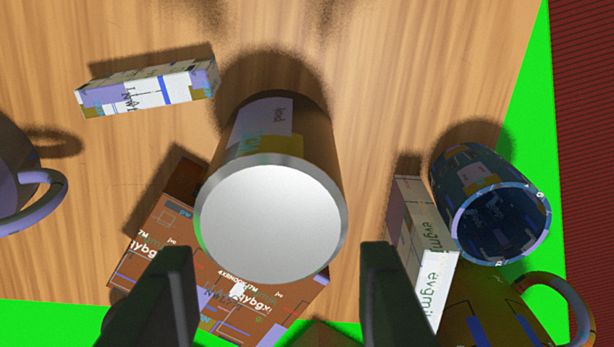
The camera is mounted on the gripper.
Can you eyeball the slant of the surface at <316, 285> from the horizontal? Approximately 0°.
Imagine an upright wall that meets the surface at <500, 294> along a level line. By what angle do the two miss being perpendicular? Approximately 86°.
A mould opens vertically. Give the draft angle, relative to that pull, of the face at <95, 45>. Approximately 90°.
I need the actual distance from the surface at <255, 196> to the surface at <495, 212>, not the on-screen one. Approximately 19cm.
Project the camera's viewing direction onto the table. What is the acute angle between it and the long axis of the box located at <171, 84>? Approximately 82°.
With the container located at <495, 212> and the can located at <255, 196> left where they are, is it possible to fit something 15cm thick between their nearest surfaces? No.
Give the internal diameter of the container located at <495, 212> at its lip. Approximately 5cm.
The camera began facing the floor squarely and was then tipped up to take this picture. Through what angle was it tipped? Approximately 27°.
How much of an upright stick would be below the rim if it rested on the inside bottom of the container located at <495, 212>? Approximately 6cm.
